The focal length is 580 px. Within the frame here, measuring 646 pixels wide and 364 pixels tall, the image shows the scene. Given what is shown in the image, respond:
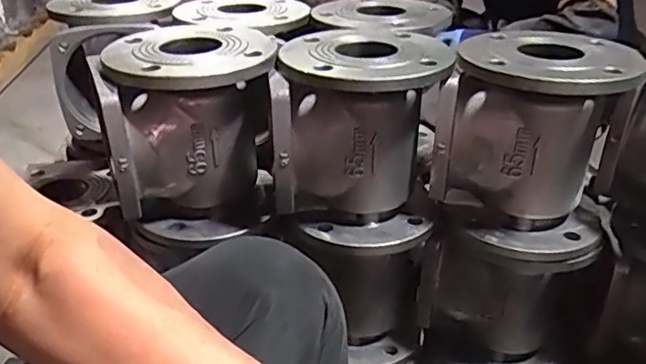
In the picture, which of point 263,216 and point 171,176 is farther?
point 263,216

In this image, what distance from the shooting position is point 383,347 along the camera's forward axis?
78.7 cm

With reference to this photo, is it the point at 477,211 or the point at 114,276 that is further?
the point at 477,211

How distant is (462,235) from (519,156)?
0.11m

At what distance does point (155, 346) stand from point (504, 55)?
1.597ft

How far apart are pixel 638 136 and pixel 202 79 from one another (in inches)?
19.84

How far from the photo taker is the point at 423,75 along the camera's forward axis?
581 millimetres

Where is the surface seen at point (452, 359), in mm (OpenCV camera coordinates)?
(178, 243, 791)

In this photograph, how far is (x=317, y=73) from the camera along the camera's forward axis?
574 millimetres

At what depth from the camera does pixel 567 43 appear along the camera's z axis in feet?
2.35

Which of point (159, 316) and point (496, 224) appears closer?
point (159, 316)

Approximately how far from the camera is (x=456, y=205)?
0.72 meters

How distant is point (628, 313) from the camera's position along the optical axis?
2.378ft

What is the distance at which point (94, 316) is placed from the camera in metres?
0.35

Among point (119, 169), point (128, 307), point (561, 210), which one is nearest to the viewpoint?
point (128, 307)

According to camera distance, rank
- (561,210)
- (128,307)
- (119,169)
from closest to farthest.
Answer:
(128,307), (119,169), (561,210)

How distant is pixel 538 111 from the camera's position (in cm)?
62.4

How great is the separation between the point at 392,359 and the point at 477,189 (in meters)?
0.26

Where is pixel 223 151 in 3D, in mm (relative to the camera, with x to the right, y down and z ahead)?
(-109, -33, 627)

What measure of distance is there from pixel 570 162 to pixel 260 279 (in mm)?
404

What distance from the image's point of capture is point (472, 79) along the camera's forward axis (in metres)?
0.63

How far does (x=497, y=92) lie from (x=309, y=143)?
0.679ft

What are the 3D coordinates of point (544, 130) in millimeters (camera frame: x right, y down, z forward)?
(243, -56, 636)
